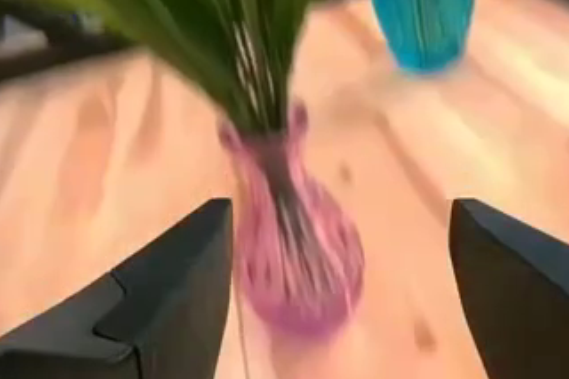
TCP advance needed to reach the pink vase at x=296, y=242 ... 0.11 meters.
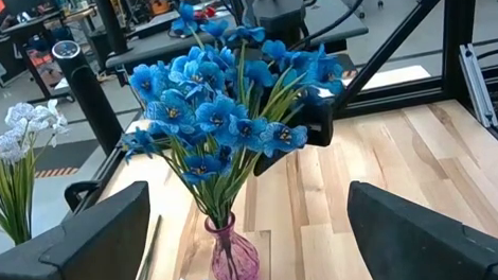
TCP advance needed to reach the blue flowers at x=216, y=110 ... 0.14 meters.
